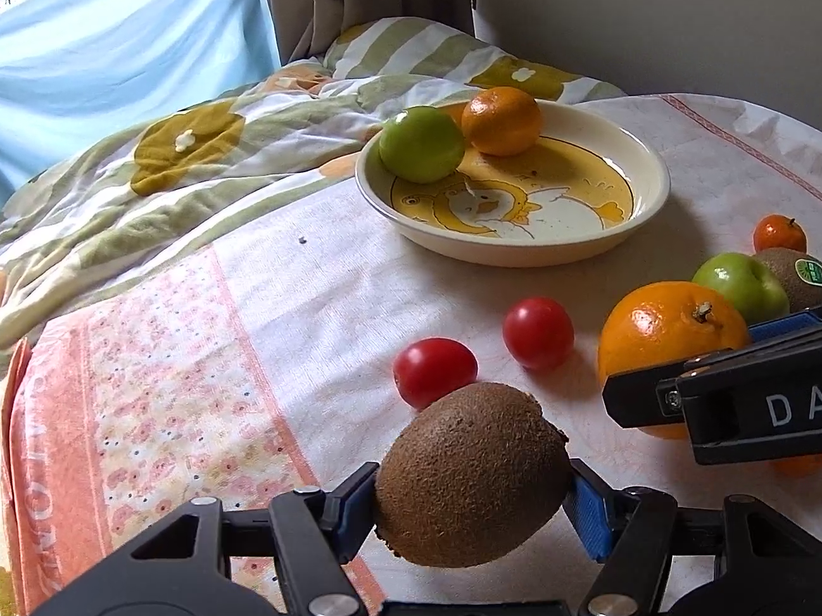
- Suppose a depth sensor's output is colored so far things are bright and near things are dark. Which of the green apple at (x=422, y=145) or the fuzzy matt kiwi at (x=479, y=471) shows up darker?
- the fuzzy matt kiwi
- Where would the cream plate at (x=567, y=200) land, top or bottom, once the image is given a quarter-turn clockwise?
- bottom
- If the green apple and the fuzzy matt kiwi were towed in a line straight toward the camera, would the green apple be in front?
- no
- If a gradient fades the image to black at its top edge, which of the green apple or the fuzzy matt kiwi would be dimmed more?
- the green apple
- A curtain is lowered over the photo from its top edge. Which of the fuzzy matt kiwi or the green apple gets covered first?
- the green apple
